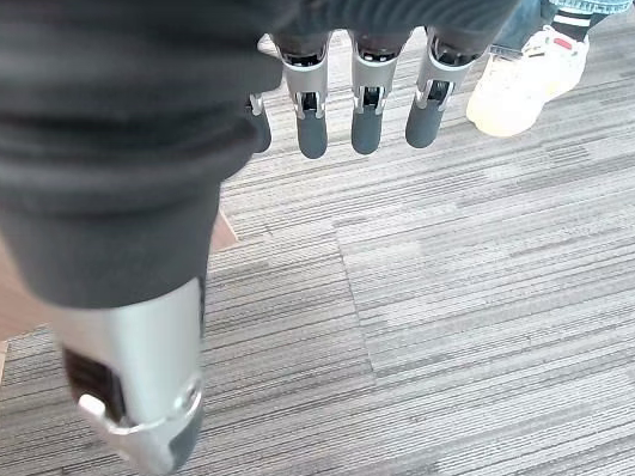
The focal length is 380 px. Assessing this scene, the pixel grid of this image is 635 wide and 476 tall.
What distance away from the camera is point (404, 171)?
69.2 cm

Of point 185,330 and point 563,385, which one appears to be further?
point 563,385

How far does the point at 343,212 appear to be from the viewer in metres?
0.658

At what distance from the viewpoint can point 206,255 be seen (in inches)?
2.72

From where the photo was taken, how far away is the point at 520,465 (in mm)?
493

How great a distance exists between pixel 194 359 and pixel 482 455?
1.804ft

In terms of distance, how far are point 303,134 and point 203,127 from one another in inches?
5.23

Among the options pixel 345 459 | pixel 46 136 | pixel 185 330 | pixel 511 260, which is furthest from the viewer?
pixel 511 260

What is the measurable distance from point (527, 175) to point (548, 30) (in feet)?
0.727

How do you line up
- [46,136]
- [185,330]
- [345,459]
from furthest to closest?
[345,459] → [185,330] → [46,136]

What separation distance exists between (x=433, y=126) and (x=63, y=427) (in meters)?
0.624

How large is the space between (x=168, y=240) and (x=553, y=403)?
0.618 metres

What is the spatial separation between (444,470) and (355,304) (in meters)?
0.243

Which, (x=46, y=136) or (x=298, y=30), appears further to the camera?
(x=298, y=30)

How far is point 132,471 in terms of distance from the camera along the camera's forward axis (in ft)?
1.605

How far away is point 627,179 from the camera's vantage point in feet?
2.216

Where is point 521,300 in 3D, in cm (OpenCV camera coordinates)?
(30.5, 9.5, 58.7)

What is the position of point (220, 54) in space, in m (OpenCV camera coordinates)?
(-0.013, -0.025, 0.051)

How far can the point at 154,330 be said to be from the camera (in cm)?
6.5

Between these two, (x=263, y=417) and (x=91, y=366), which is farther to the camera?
(x=263, y=417)

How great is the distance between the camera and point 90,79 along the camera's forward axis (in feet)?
0.143

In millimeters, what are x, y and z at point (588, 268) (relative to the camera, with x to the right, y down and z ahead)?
(414, 48, 608)

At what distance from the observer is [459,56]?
129 millimetres
